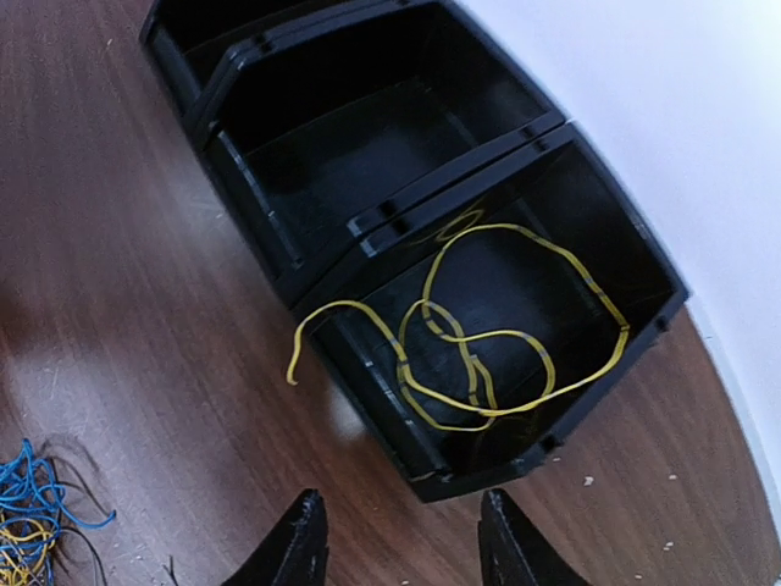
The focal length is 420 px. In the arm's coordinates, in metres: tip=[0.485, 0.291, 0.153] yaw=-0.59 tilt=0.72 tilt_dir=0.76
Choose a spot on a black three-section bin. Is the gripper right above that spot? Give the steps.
Black three-section bin: at (359, 131)
Going straight down, the gripper lands at: (357, 454)
Offset right in the picture ≈ -0.003 m
Offset up in the picture ≈ 0.206 m
Picture right, in the arm's axes = (cos(yaw), sin(yaw)) = (cos(-0.59), sin(-0.59)) = (0.831, -0.556)
Picture up, in the arm's axes = (-sin(yaw), cos(yaw)) = (0.556, 0.831)
Move = offset right × picture right + offset up × picture up = -0.003 × (0.831, -0.556) + 0.206 × (0.556, 0.831) = (0.112, 0.173) m
New position = tip + move = (0.485, 0.291) + (0.112, 0.173) = (0.597, 0.464) m
Length of the move = √(0.112² + 0.173²) = 0.206 m
Lined up (within 0.02 m)? 0.206 ≥ 0.02, so no
